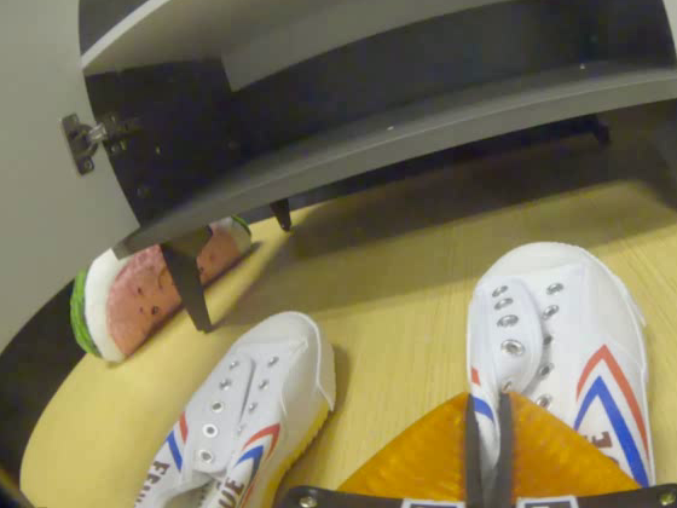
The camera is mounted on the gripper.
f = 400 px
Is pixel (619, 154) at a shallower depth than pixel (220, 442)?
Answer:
No
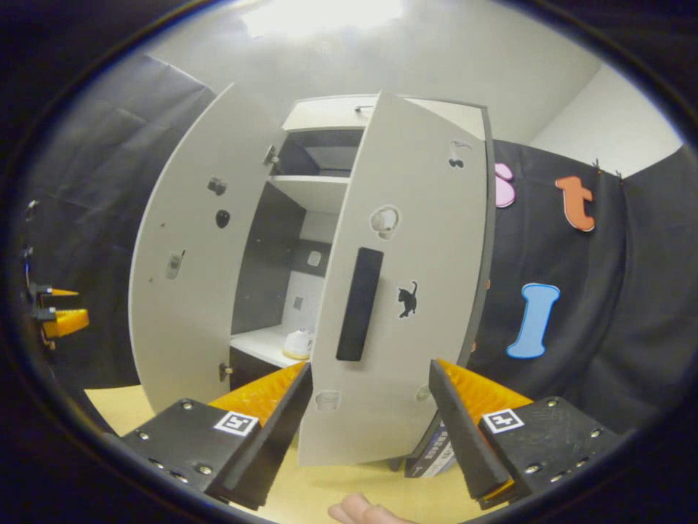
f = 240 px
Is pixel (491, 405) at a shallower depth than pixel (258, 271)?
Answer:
Yes
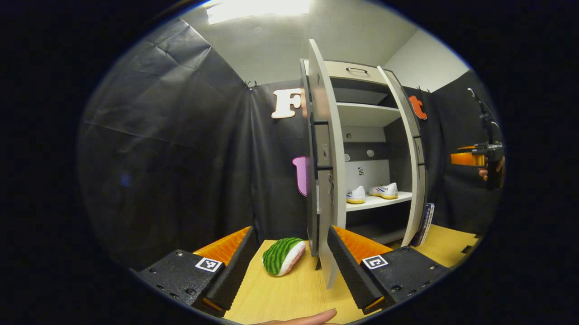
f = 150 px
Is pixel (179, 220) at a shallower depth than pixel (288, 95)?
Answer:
Yes
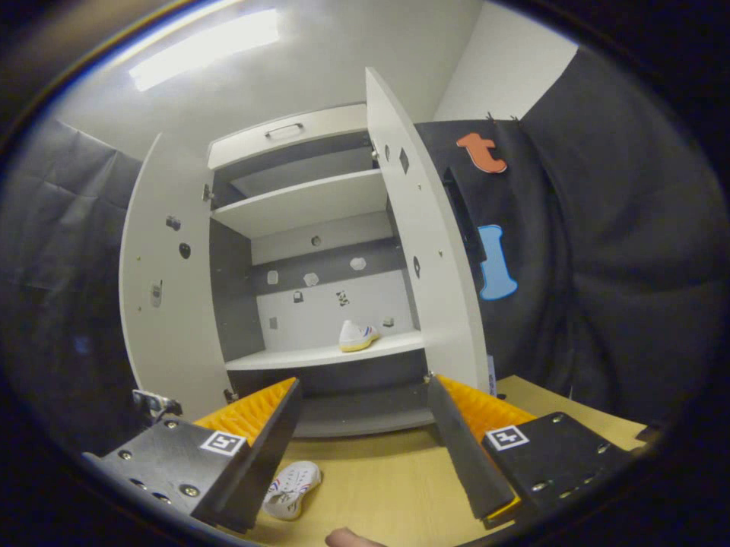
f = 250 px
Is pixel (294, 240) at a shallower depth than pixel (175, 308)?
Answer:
No
